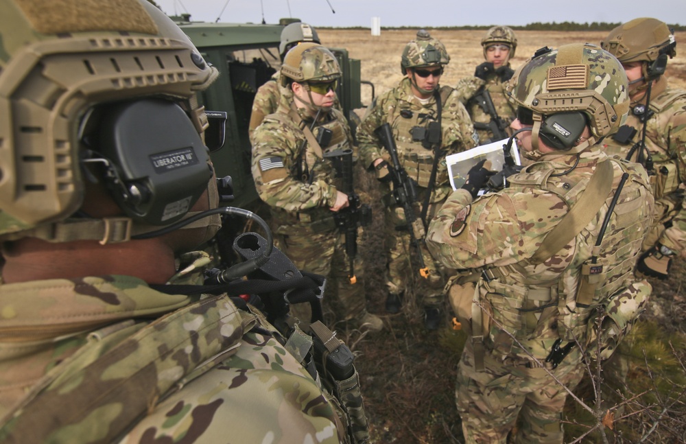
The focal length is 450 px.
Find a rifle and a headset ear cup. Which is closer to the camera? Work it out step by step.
Rifle: at (403, 191), depth ≈ 204.3 cm
Headset ear cup: at (562, 130), depth ≈ 104.7 cm
Comparison: 104.7 < 204.3
Answer: headset ear cup
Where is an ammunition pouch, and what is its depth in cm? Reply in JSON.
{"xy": [617, 320], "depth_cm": 112.3}
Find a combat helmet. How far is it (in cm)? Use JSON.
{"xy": [571, 95], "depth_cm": 103.8}
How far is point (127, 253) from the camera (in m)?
0.60
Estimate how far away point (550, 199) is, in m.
1.02
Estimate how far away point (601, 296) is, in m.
1.13
